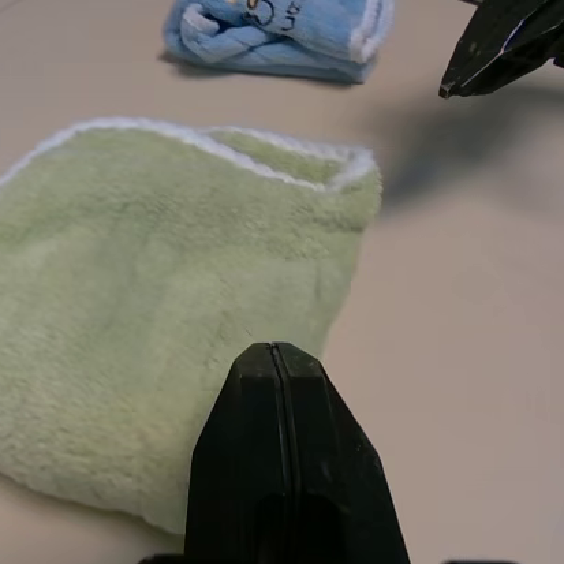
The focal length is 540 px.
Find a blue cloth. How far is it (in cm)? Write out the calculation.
Location: (306, 26)
Opposite edges: (164, 29), (388, 29)
Size in the image = 388 - 164 = 224 px
Real size ≈ 14.8 cm
Distance from the camera = focal length * real size / size in the image = 540 * 14.8 / 224 = 35.7 cm
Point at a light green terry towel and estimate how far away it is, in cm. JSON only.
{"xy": [88, 310], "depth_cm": 17.0}
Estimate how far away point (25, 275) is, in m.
0.170
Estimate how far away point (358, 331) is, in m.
0.214
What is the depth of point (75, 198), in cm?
18.5
